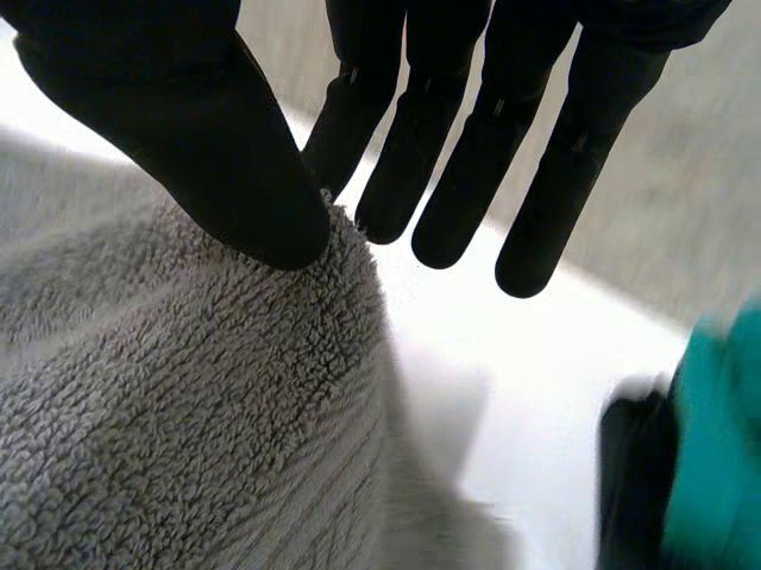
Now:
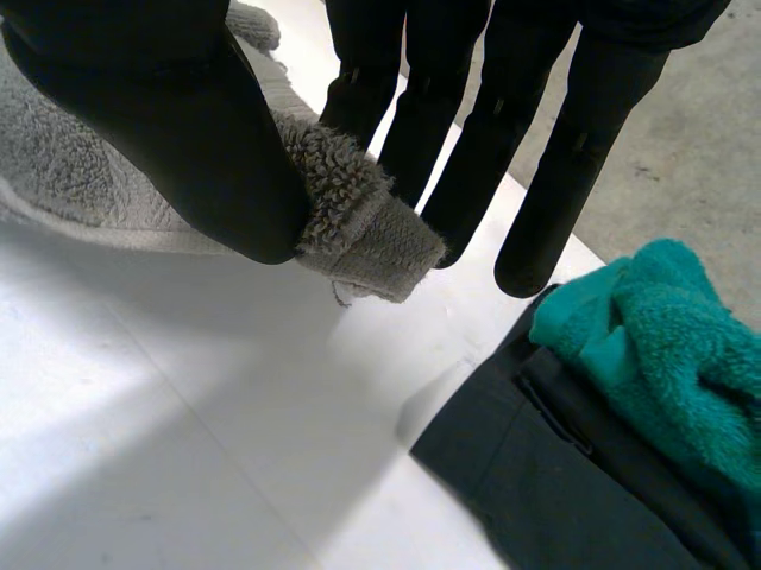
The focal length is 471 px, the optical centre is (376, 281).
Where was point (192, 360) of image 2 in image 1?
out of view
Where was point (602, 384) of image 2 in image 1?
out of view
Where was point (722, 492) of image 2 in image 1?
out of view
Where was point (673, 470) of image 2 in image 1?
out of view
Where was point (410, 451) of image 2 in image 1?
out of view
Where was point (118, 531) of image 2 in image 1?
out of view
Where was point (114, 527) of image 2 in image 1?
out of view
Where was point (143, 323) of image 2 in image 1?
out of view
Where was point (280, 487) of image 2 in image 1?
out of view
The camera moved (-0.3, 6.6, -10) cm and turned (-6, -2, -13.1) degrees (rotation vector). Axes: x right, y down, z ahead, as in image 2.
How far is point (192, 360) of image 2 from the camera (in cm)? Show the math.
Match in image 1: out of view, so can't triangulate
Estimated depth ≈ 18.5 cm
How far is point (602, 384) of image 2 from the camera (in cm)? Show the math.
Match in image 1: out of view, so can't triangulate
Estimated depth ≈ 22.5 cm
